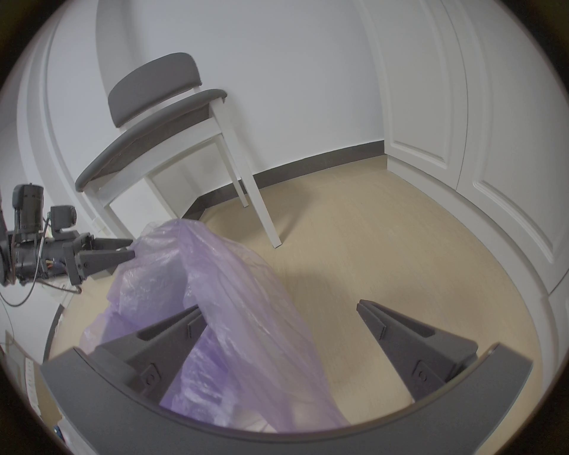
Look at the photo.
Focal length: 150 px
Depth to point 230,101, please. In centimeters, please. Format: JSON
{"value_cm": 59.0}

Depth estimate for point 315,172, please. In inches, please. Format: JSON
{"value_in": 33.5}

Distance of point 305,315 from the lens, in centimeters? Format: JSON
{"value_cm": 29.6}

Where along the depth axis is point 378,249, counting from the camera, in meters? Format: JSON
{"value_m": 0.359}

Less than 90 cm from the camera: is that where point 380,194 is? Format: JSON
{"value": true}

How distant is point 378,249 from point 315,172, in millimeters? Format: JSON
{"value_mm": 622}

